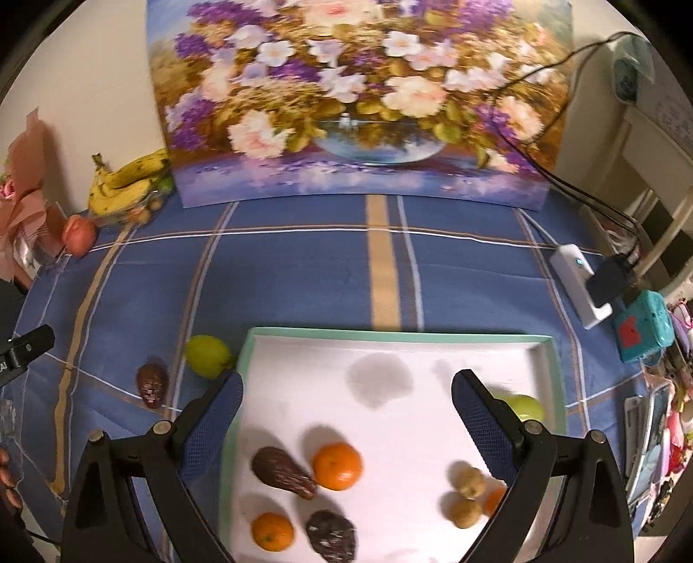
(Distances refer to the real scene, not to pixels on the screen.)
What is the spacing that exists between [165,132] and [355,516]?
496mm

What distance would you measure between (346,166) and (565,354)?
0.352 meters

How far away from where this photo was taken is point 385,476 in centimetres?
17.6

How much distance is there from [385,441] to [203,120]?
0.419 meters

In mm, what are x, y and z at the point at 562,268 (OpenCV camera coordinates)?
(290, -38, 266)

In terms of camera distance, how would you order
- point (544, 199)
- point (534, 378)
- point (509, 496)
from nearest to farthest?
point (509, 496) < point (534, 378) < point (544, 199)

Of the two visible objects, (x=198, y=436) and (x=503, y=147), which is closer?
(x=198, y=436)

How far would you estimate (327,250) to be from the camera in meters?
0.290

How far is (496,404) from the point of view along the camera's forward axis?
75 mm

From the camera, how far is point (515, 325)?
23.9 centimetres

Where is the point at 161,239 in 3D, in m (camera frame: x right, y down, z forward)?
(-0.271, -0.086, 0.318)

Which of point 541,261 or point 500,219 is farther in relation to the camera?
point 500,219

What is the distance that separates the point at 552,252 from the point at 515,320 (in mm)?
158

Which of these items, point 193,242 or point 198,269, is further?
point 193,242

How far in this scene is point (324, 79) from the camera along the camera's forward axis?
0.759ft

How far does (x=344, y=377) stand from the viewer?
0.221m

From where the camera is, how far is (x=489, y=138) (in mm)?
267

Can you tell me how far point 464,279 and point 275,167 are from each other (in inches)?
10.82

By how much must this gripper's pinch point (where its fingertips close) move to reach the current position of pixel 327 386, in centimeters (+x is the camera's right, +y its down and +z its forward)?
(-1.6, 3.9, 8.7)

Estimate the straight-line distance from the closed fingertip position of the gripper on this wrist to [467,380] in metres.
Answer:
0.060

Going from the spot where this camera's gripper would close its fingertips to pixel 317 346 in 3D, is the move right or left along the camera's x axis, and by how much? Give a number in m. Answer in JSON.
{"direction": "left", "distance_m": 0.025}

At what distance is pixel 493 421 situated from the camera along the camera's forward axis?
69mm

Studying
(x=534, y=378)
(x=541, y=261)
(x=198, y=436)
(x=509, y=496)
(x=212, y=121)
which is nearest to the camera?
(x=509, y=496)

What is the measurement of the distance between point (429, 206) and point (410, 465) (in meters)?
0.306

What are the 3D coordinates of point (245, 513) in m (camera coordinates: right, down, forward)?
(-0.083, 0.181, 0.156)

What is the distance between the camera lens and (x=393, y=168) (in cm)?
31.6

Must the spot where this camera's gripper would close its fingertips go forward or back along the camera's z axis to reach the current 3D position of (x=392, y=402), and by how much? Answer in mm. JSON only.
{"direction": "forward", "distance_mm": 79}
